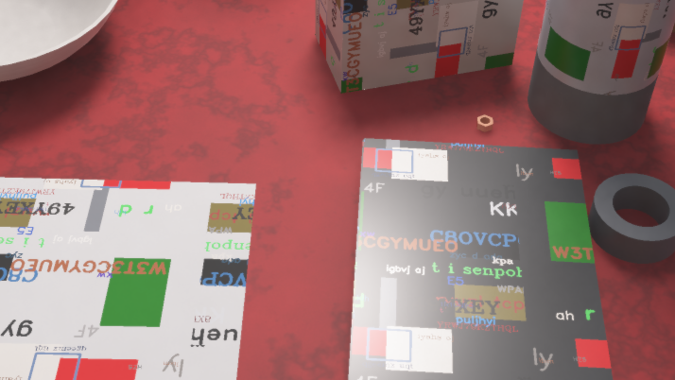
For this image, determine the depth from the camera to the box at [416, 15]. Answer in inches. 24.9 inches
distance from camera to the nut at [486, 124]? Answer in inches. 25.1 inches
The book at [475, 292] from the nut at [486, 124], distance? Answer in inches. 5.7 inches
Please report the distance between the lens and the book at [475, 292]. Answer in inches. 20.8 inches
